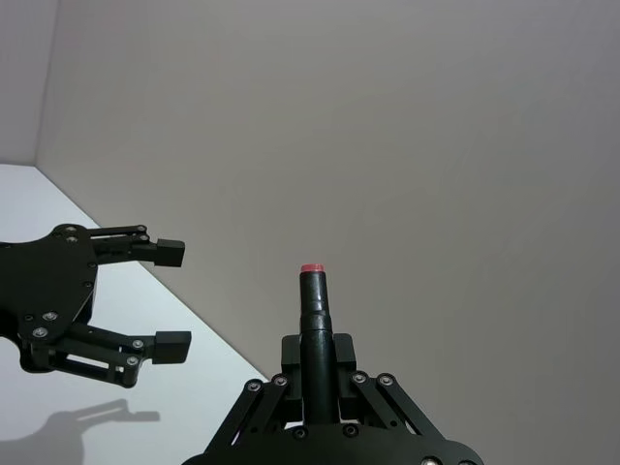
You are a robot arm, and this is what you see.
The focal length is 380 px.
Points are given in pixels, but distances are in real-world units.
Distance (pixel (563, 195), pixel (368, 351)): 21.5cm.
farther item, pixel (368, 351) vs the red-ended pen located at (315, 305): Pixel (368, 351).
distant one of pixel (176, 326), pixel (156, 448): Pixel (176, 326).
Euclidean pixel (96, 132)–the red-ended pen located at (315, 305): 61.4cm.
